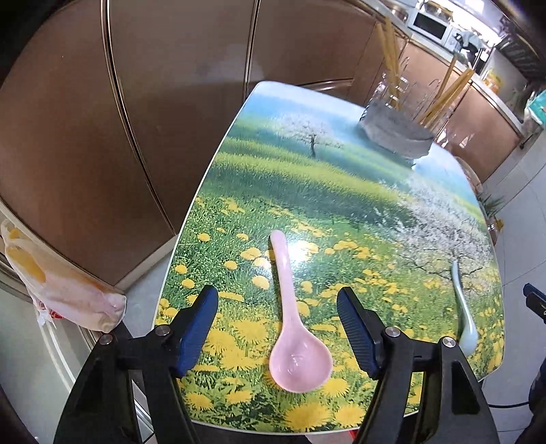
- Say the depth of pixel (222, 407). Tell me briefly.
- Maybe 12.6 centimeters.
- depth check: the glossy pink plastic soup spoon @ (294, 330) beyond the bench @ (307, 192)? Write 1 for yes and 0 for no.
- 0
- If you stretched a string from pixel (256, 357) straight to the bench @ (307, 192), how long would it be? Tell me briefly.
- roughly 18.4 centimeters
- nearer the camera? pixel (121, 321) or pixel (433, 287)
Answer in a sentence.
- Pretty sure it's pixel (433, 287).
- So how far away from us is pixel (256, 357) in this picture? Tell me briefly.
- Around 15.3 centimeters.
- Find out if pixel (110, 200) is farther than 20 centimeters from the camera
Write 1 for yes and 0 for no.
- 1
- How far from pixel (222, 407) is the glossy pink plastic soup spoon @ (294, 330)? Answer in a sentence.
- It comes to 9.5 centimeters.
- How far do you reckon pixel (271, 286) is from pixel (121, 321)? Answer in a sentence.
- I'd say 57.8 centimeters.
